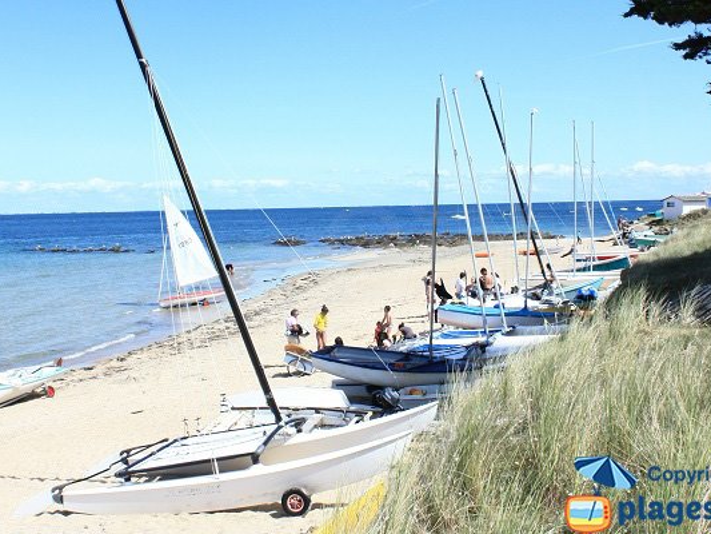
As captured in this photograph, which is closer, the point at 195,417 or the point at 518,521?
the point at 518,521

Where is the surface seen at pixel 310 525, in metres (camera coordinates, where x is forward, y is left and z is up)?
(8.32, 0.55, -3.14)

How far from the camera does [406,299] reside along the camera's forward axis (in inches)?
1239

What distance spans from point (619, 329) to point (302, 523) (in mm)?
4776

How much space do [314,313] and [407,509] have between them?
25.5 m

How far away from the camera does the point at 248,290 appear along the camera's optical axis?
42.2 m

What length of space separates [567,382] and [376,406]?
6698 millimetres

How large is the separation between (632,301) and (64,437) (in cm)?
1119

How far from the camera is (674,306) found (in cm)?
1095

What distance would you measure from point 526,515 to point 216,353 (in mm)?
19155

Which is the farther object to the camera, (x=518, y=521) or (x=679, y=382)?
(x=679, y=382)

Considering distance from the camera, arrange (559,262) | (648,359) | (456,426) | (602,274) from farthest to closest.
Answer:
1. (559,262)
2. (602,274)
3. (648,359)
4. (456,426)

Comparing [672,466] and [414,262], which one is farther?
[414,262]

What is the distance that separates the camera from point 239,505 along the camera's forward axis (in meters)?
9.20

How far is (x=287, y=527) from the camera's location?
851cm

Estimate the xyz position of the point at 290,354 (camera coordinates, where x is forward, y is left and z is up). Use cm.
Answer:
(1722, 164, -220)

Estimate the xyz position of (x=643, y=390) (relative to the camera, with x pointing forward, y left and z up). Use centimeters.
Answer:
(567, -239, -102)

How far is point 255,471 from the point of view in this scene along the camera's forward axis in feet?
30.2

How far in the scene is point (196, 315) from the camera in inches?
1330

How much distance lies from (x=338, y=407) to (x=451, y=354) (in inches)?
146

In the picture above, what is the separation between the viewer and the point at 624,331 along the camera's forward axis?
29.0 feet

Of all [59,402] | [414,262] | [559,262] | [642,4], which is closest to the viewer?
[642,4]

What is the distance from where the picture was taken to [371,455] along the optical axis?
30.5 feet
